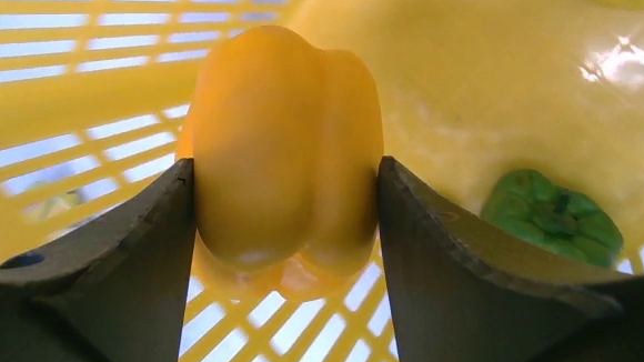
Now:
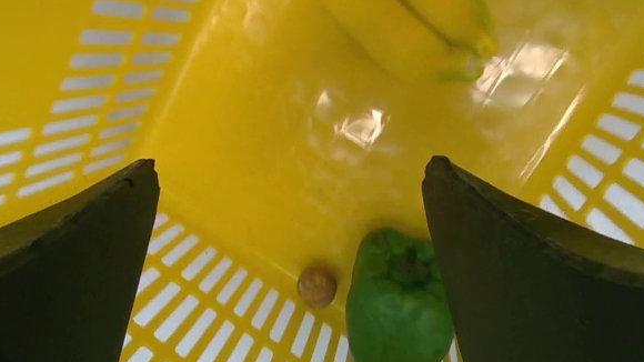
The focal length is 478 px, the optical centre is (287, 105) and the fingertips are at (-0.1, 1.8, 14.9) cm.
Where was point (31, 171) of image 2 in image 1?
[174, 38]
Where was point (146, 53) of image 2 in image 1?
out of view
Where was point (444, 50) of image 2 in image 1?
out of view
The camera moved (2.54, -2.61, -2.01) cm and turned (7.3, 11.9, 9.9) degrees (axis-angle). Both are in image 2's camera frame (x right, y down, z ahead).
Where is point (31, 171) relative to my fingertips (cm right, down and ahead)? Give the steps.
Same point in image 1: (174, 38)
Lens distortion: small
Corrected for the turn = (174, 38) rotated by (-7.3, -11.9, -9.9) degrees = (58, 127)
Parallax in y = 127 - 171 = -44 px
Pixels from centre = 127 - 105 = 22 px
Depth = (focal length × move down - pixels from centre × move ahead) / parallax = (478 × (-2.61) - 22 × (-2.01)) / (-44) = (-1247.58 - (-44.22)) / (-44) = -1203.36 / (-44) = 27.3 cm
Right of the camera = (x - centre x) × depth / focal length = (31 - 287) × 27.3 / 478 = -14.6 cm
Down from the camera = (y - centre y) × depth / focal length = (171 - 105) × 27.3 / 478 = 3.8 cm
Offset = (right, down, depth) - fingertips = (-14.6, 3.8, 27.3) - (-0.1, 1.8, 14.9) = (-14.5, 2.0, 12.4) cm
Is that point where the fingertips would close? no
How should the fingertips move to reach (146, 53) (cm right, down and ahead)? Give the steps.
Same point in image 1: out of view, so can't triangulate
Estimated depth ≈ 31.1 cm
Right of the camera = (x - centre x) × depth / focal length = (146 - 287) × 31.1 / 478 = -9.2 cm
Down from the camera = (y - centre y) × depth / focal length = (53 - 105) × 31.1 / 478 = -3.4 cm
Offset = (right, down, depth) - fingertips = (-9.2, -3.4, 31.1) - (-0.1, 1.8, 14.9) = (-9.1, -5.2, 16.2) cm
Is that point where the fingertips would close? no
